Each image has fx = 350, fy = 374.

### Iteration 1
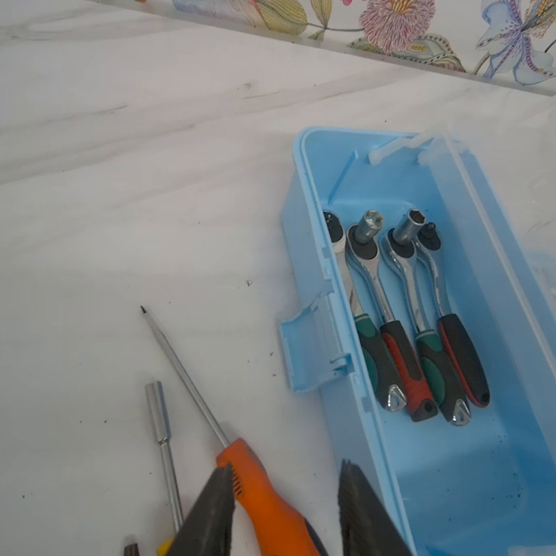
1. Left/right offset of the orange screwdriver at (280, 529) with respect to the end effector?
I'd say 0.003 meters to the left.

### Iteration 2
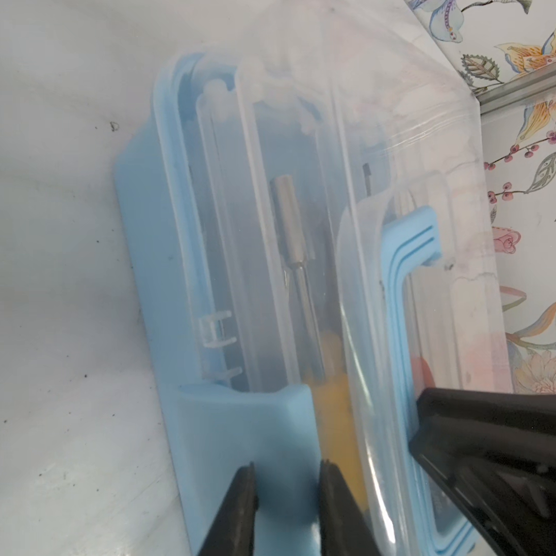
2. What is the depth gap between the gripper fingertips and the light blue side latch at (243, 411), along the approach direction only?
0.010 meters forward.
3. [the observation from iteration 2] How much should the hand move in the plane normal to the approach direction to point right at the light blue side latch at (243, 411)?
Needs 0.011 meters to the left and 0.017 meters up to point at the light blue side latch at (243, 411).
